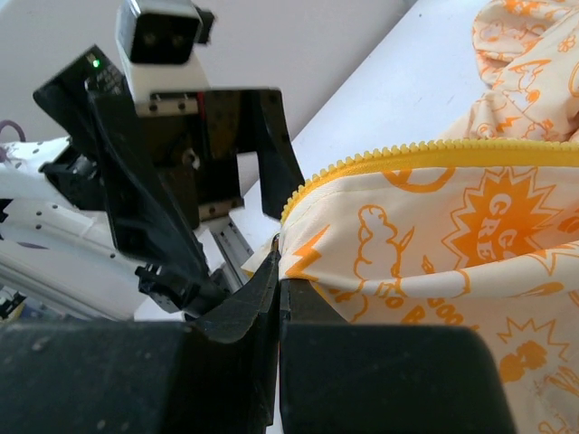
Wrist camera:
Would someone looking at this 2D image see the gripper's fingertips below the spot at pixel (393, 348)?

No.

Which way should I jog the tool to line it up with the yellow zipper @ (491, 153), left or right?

Right.

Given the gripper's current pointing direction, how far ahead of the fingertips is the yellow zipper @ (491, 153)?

1.5 centimeters.

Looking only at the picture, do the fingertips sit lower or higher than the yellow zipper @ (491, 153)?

Lower.

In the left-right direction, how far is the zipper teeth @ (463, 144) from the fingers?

Right by 6.4 centimeters.

